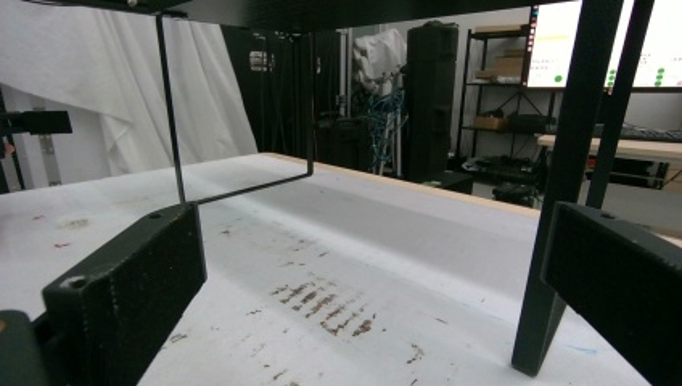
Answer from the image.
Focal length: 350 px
1. I want to know how far the point at <24, 174> is from the camera.
148 cm
2. camera to the point at <589, 217> distance pls
8 cm
3. How far back from the lens is the point at <224, 150>?
195 cm
4. Estimate, in the real 3D scene, the distance from the point at <24, 174> to the point at <179, 114>.
68 cm
5. depth from camera for the point at <398, 94>
247 cm
6. I need the actual distance from the point at <599, 246> to the point at <661, 65>, not the on-screen one.
160 cm
7. How far is the point at <589, 217> from the point at <224, 150>?
202 cm
